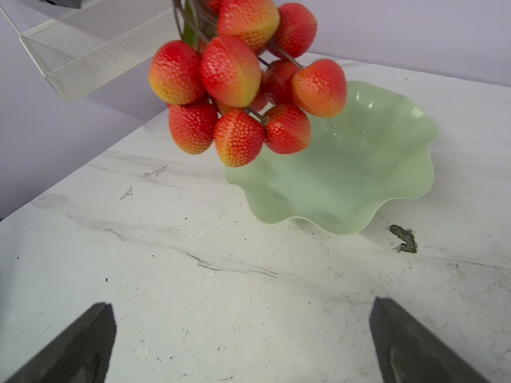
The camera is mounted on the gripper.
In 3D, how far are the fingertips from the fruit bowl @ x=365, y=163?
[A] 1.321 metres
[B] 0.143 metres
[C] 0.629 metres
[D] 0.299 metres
[D] 0.299 metres
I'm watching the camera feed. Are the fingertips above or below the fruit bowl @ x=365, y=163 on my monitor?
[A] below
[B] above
[A] below
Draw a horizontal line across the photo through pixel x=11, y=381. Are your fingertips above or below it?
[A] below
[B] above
[B] above
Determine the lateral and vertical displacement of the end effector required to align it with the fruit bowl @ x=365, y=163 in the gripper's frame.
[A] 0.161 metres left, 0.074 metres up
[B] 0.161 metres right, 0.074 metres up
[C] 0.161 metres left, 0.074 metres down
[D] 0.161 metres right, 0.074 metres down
[D] 0.161 metres right, 0.074 metres down
